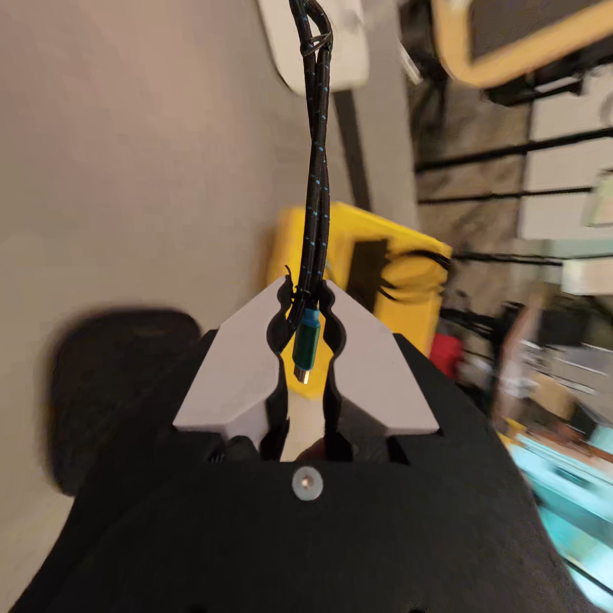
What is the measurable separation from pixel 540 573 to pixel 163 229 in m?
0.297

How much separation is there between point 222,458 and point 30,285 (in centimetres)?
24.2

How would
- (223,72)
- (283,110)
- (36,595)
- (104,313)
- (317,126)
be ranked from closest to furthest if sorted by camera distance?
(36,595) < (317,126) < (104,313) < (223,72) < (283,110)

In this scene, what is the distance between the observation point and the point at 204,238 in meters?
0.276

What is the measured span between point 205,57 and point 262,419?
0.328 m

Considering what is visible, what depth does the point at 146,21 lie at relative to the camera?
21.1 cm

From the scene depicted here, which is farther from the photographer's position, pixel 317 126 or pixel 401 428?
pixel 317 126

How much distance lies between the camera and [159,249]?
0.822 feet

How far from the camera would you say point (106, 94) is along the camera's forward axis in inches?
8.04

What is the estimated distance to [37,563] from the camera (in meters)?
0.238

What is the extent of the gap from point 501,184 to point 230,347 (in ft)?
13.363

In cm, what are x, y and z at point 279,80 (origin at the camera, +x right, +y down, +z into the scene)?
(-3.0, -25.8, 29.4)

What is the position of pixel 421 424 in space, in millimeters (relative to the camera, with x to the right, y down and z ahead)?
(29, 30, 64)

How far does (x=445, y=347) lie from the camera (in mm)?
2437

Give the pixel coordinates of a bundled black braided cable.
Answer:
(319, 172)

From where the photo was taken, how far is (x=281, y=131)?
308 millimetres

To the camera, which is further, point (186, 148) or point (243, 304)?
point (243, 304)

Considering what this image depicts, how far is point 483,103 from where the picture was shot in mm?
2294
